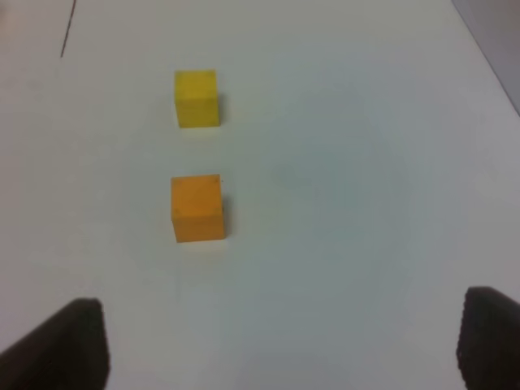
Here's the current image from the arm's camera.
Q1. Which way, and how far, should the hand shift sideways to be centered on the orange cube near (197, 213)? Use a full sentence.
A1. The TCP must translate sideways to align with the orange cube near (197, 213), by 4.4 cm to the left.

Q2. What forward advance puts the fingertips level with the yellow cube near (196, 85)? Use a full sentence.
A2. Projected onto the approach axis, the distance from the fingertips to the yellow cube near (196, 85) comes to 37.5 cm.

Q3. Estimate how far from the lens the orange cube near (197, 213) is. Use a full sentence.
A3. Looking through the camera, the orange cube near (197, 213) is about 38.0 cm away.

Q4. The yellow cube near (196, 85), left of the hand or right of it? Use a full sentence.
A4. With the gripper as reference, the yellow cube near (196, 85) sits to the left.

